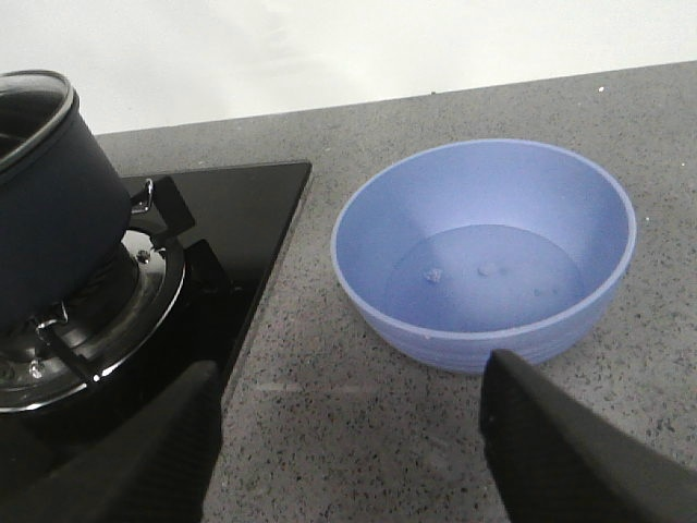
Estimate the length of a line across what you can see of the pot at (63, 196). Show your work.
Actual size ≈ 13.6 cm
Edges: (65, 78), (65, 298)
Size in pixels = 298 − 78 = 220 px
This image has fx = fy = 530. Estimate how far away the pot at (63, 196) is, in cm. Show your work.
Depth = focal length × actual size / size in pixels = 530 × 13.6 / 220 = 32.8 cm
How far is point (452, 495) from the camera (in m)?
0.248
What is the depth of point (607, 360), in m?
0.279
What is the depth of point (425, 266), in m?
0.338
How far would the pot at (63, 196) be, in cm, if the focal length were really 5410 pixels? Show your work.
Depth = focal length × actual size / size in pixels = 5410 × 13.6 / 220 = 334.4 cm
